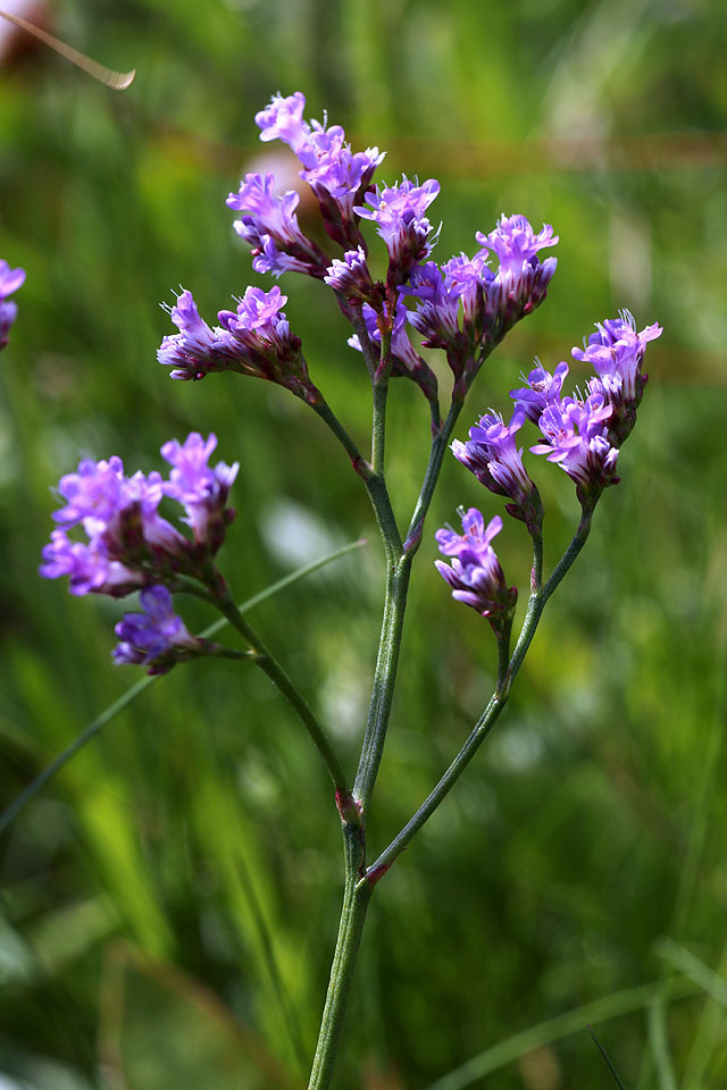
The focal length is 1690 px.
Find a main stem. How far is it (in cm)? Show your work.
Location: (376, 722)
Opposite edges: (325, 1086), (382, 353)
Size in pixels = sqrt((382 - 325)^2 + (1086 - 353)^2) = 735 px
Physical size ≈ 6.8 cm
Depth = focal length * physical size / size in pixels = 1690 * 6.8 / 735 = 15.6 cm
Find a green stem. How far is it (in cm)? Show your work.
Location: (491, 707)
Opposite edges: (372, 885), (590, 513)
Size in pixels = sqrt((590 - 372)^2 + (885 - 513)^2) = 431 px
Physical size ≈ 4.0 cm
Depth = focal length * physical size / size in pixels = 1690 * 4.0 / 431 = 15.7 cm
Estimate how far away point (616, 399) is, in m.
0.173
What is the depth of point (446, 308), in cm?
17.6
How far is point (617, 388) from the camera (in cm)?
17.2
